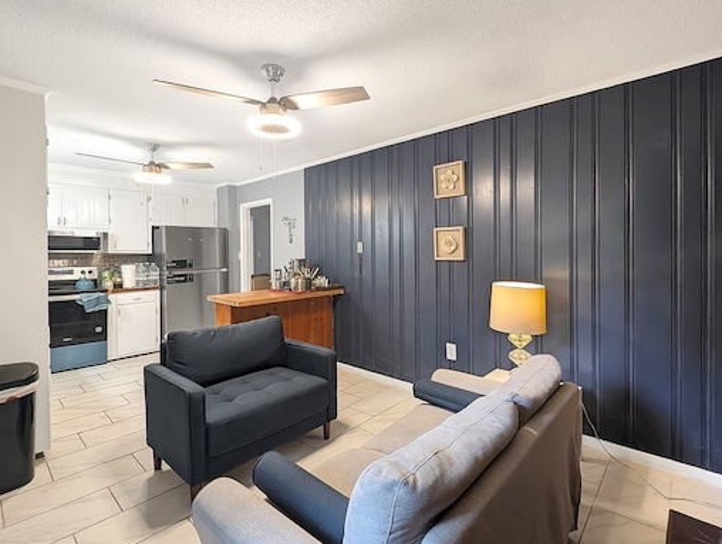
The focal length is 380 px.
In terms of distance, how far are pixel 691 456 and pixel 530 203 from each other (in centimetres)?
190

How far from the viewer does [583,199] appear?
101 inches

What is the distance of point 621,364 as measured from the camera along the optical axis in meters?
2.40

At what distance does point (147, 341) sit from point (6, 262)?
2.94 m

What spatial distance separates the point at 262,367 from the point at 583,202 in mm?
2593

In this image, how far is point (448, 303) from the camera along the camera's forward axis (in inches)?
134

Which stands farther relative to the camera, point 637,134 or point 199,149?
point 199,149

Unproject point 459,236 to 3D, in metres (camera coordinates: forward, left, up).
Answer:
(3.24, -0.86, 0.30)

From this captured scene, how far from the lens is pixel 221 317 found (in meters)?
3.71

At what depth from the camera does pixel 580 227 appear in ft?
8.44

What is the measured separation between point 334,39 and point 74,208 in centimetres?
440

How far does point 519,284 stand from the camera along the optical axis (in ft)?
8.20

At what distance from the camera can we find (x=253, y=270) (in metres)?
6.33

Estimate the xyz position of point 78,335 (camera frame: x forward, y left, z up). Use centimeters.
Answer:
(457, 329, -76)

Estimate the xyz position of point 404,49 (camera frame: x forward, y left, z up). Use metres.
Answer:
(2.14, -0.25, 1.25)

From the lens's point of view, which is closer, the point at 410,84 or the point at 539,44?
the point at 539,44

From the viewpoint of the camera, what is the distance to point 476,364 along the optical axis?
3.20 metres

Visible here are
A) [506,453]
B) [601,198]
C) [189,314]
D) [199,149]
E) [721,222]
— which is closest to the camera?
[506,453]

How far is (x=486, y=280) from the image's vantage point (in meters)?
3.12

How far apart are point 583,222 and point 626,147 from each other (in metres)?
0.53

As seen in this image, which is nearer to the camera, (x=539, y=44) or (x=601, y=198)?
(x=539, y=44)

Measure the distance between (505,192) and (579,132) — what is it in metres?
0.63

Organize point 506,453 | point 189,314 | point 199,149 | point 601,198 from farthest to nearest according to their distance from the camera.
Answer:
point 189,314, point 199,149, point 601,198, point 506,453
